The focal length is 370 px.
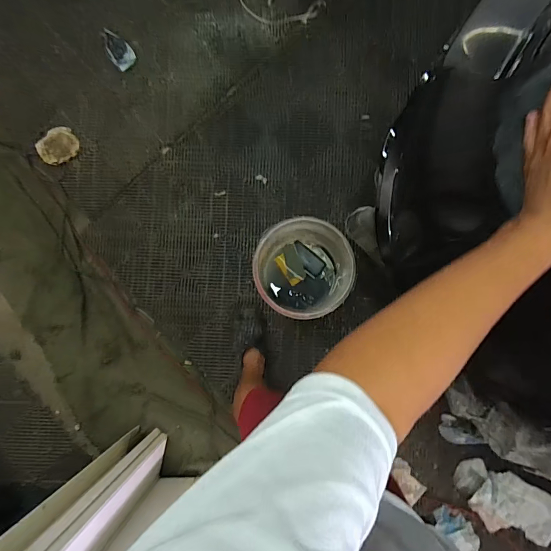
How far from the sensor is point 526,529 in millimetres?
1289

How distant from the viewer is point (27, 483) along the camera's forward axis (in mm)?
1312

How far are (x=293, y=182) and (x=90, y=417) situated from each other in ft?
3.851

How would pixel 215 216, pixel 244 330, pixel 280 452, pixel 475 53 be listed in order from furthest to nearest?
pixel 215 216
pixel 244 330
pixel 475 53
pixel 280 452

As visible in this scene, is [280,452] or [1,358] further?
[1,358]

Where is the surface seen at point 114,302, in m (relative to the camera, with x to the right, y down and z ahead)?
(-0.604, 0.100, 1.404)

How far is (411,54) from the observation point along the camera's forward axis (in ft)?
4.676

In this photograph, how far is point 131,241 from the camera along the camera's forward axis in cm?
142.6

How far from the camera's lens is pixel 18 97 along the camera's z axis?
146.6cm

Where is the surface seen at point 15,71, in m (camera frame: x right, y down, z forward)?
(-1.034, -0.810, 1.487)

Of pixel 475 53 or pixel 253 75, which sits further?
pixel 253 75

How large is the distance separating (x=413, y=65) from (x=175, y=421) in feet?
5.345

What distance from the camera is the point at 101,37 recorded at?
1421 mm

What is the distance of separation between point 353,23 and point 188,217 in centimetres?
100.5

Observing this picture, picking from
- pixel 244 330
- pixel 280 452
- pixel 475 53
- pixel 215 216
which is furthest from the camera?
pixel 215 216

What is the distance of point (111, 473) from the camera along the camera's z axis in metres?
1.000

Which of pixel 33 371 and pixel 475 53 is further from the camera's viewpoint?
pixel 33 371

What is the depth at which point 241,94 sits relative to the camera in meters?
1.454

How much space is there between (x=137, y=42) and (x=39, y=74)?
410 mm

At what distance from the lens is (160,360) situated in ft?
4.580

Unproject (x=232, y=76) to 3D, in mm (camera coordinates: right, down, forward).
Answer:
(-168, -776, 1458)

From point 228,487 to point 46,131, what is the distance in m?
1.647

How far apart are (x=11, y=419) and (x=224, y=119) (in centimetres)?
135.2
